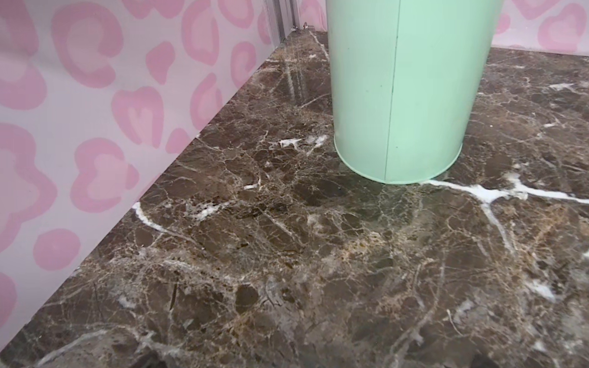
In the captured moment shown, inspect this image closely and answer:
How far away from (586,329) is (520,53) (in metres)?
0.265

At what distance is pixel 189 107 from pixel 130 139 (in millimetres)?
74

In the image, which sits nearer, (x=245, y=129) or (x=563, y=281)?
(x=563, y=281)

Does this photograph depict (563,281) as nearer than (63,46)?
Yes

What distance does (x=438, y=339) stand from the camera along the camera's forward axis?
16.2cm

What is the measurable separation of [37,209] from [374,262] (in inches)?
10.16

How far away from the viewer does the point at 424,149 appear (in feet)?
0.685

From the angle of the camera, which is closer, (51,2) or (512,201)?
(512,201)

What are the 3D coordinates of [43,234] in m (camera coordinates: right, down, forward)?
(-0.199, 0.039, 0.261)

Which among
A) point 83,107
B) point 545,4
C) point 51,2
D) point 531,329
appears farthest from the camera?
point 545,4

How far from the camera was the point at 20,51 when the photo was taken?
227 mm

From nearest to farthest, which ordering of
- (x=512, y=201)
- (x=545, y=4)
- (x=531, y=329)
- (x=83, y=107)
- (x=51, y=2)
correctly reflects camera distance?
(x=531, y=329), (x=512, y=201), (x=51, y=2), (x=83, y=107), (x=545, y=4)

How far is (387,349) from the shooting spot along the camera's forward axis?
164mm

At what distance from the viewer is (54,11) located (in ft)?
0.784

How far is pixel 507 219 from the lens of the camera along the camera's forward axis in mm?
199

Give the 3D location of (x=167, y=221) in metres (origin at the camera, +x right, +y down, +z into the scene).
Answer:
(-0.099, 0.028, 0.251)

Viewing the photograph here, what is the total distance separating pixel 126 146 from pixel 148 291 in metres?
0.149

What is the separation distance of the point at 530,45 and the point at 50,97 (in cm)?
46.3

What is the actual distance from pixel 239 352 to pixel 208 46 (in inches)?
11.93

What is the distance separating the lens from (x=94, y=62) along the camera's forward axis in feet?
0.881

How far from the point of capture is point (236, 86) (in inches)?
16.10

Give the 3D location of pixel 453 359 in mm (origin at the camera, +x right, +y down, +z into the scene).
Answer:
(83, 86, 155)

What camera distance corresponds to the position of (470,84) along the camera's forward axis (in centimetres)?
18.6
